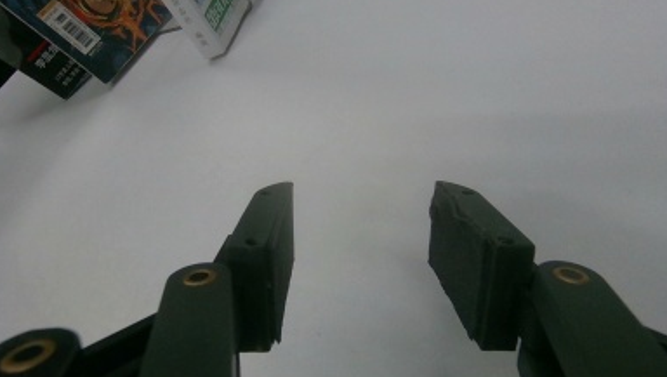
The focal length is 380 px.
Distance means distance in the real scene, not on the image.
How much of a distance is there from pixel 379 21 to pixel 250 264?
191 millimetres

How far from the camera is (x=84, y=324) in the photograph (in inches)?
7.34

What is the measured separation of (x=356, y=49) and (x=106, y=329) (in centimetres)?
19.4

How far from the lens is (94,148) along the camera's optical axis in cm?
28.0

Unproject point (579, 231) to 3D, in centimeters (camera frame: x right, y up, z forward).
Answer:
(7.8, -1.4, 12.0)

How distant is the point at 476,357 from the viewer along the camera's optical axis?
113 mm

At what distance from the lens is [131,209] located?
0.221 metres

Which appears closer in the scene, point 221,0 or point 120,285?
point 120,285

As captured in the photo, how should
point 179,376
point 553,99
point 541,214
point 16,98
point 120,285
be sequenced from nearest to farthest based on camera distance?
point 179,376
point 541,214
point 553,99
point 120,285
point 16,98

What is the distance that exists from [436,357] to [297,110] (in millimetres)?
141

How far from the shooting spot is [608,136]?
0.132 m

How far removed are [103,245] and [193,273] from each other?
180 mm

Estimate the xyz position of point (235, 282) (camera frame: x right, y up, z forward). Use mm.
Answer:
(-19, -18, 72)

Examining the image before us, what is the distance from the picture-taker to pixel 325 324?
0.137 meters

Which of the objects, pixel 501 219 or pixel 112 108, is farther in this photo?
pixel 112 108

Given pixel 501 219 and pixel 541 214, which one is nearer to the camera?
pixel 501 219

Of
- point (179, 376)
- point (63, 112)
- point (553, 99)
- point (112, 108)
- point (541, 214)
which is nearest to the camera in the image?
point (179, 376)

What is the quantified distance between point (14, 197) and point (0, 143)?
11.9cm

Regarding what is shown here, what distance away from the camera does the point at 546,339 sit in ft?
0.207

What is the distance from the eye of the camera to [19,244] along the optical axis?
0.252 m

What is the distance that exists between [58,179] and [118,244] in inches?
4.54

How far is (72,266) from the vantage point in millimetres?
215

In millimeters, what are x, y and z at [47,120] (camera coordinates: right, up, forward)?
(-268, 64, 348)
